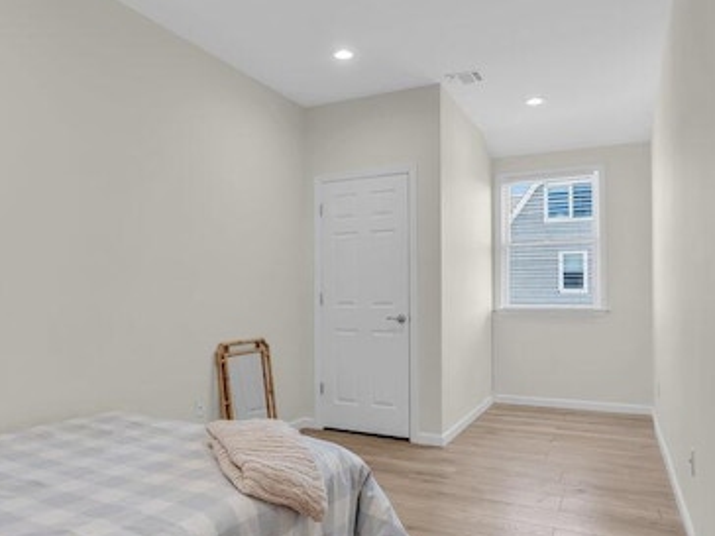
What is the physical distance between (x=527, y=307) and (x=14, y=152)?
4.99 metres

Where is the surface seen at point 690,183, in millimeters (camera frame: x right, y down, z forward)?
(1428, -359, 2567)

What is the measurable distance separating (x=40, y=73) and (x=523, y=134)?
423cm

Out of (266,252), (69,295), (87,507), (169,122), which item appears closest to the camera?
(87,507)

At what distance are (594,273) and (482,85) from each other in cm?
253

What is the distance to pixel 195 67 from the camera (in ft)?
11.7

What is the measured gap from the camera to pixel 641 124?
17.2 ft

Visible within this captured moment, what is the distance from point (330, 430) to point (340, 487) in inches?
104

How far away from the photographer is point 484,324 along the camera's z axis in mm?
5728

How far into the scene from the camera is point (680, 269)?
294 cm

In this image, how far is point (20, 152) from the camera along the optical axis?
2.46 meters

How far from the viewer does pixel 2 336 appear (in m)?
2.34

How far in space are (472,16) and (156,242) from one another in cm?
222

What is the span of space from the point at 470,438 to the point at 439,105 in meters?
2.60

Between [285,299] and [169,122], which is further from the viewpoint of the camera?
[285,299]

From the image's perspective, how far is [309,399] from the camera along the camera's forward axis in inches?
182

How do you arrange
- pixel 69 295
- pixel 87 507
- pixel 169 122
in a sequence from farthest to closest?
1. pixel 169 122
2. pixel 69 295
3. pixel 87 507

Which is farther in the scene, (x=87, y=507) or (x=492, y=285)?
(x=492, y=285)

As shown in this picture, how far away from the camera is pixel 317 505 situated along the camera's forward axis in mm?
1790

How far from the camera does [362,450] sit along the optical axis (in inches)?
160

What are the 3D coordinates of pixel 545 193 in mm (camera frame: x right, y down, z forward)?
(1939, -771, 6094)

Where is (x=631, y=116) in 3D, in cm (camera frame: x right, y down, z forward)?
(230, -127, 502)

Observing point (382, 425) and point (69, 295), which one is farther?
point (382, 425)
